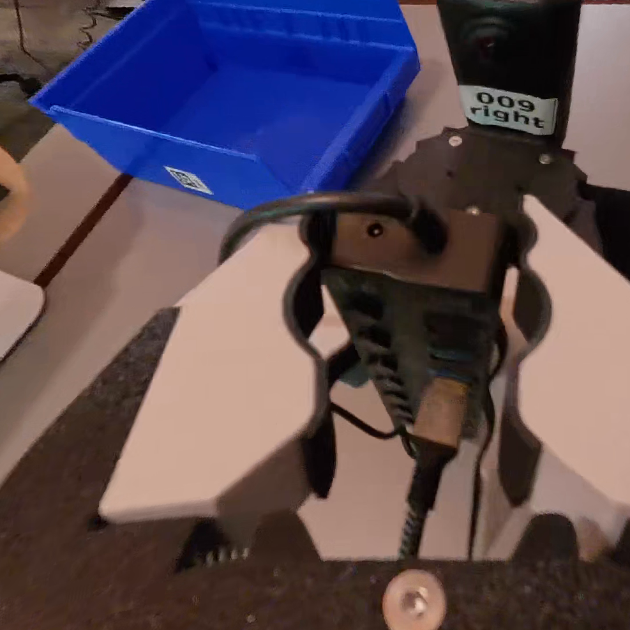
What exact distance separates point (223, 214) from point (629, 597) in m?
0.49

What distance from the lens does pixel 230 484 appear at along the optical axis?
0.233 ft

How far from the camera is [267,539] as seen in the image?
0.211 ft

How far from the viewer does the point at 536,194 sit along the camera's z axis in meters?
0.19

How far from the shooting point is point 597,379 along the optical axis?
0.07 meters

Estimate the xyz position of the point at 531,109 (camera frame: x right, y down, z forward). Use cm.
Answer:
(8.6, -8.2, 18.1)

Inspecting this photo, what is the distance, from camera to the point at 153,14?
0.56 metres

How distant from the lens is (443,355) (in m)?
0.14

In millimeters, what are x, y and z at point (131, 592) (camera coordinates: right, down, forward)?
(-18, 28, 64)

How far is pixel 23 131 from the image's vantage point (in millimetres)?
2203

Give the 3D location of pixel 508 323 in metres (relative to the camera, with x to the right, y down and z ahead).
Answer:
(0.068, 0.002, 0.168)

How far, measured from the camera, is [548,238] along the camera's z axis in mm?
103

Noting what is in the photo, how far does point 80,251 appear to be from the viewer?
550 mm
